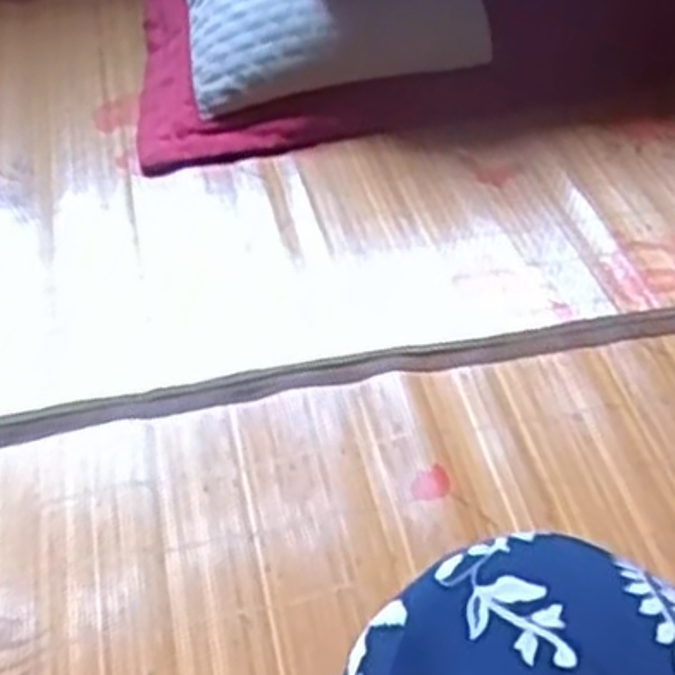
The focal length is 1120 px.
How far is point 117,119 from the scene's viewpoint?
3.513 feet

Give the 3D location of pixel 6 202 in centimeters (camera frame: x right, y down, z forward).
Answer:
(-28.5, -11.7, 98.0)

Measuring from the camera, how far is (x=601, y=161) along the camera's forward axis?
3.365 ft

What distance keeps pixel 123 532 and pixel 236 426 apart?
0.105 m

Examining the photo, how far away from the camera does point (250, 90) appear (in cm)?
104.5

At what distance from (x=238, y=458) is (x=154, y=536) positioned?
0.075 meters

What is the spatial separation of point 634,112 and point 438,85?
21.4cm

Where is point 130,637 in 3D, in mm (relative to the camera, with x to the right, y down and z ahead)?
(-109, 158, 614)

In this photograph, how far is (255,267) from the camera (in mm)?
907

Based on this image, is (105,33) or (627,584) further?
(105,33)

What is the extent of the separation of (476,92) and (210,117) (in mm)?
273

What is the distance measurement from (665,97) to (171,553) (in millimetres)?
743

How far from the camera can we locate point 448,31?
109.6cm

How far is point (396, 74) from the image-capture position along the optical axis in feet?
3.614

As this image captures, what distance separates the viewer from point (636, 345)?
2.621ft

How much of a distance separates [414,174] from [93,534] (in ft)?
1.569

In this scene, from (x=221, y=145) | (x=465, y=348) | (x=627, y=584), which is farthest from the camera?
(x=221, y=145)

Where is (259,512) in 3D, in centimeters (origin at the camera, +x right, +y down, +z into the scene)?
(-4.6, 10.2, 67.6)

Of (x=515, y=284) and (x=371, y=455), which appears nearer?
(x=371, y=455)

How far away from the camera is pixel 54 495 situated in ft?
2.282

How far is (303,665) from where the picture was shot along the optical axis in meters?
0.603

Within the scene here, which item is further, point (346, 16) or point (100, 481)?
point (346, 16)

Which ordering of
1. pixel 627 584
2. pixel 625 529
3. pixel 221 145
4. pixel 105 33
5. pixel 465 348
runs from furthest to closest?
pixel 105 33 → pixel 221 145 → pixel 465 348 → pixel 625 529 → pixel 627 584
